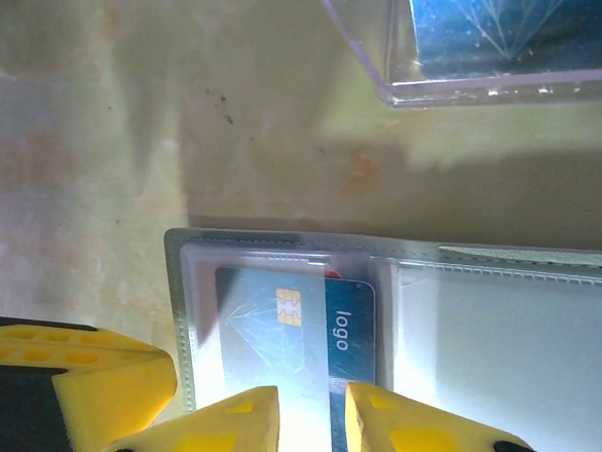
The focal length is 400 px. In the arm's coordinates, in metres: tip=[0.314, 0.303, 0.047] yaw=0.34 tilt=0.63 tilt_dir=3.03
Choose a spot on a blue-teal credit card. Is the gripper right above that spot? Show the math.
Blue-teal credit card: pixel (296, 331)
Going straight down, the gripper lands at: (355, 366)
Gap right in the image ≈ -0.019 m
Gap up in the image ≈ 0.008 m
Image right, in the arm's axes = (cos(yaw), sin(yaw)) = (cos(0.34), sin(0.34)) = (0.943, 0.333)
Image up, in the arm's axes = (-sin(yaw), cos(yaw)) = (-0.333, 0.943)
Move = gap right × image right + gap up × image up = -0.019 × (0.943, 0.333) + 0.008 × (-0.333, 0.943) = (-0.021, 0.001) m
Target = tip + move = (0.314, 0.303) + (-0.021, 0.001) = (0.293, 0.304) m
Distance to move = √((-0.021)² + 0.001²) = 0.021 m
Lined up (within 0.02 m)? 0.021 ≥ 0.02, so no
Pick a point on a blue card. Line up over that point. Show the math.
Blue card: pixel (467, 38)
Going straight down, the gripper lands at: (355, 366)
Gap right in the image ≈ 0.029 m
Gap up in the image ≈ 0.078 m
Image right, in the arm's axes = (cos(yaw), sin(yaw)) = (cos(0.34), sin(0.34)) = (0.943, 0.333)
Image up, in the arm's axes = (-sin(yaw), cos(yaw)) = (-0.333, 0.943)
Move = gap right × image right + gap up × image up = 0.029 × (0.943, 0.333) + 0.078 × (-0.333, 0.943) = (0.001, 0.083) m
Target = tip + move = (0.314, 0.303) + (0.001, 0.083) = (0.315, 0.386) m
Distance to move = √(0.001² + 0.083²) = 0.083 m
Lined up already (within 0.02 m)? 0.083 ≥ 0.02, so no
